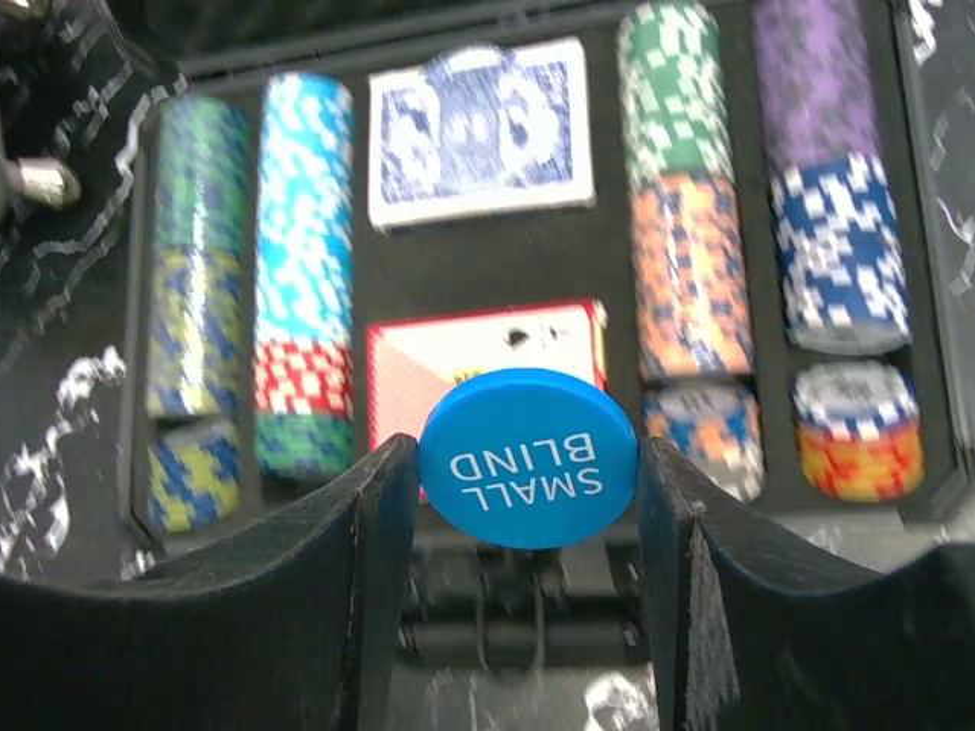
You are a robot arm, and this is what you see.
<question>Any idea how wide the blue card deck seen at (479,114) is?</question>
<answer>8.9 cm</answer>
<question>Camera distance of the blue card deck seen at (479,114)?</question>
<answer>26.0 cm</answer>
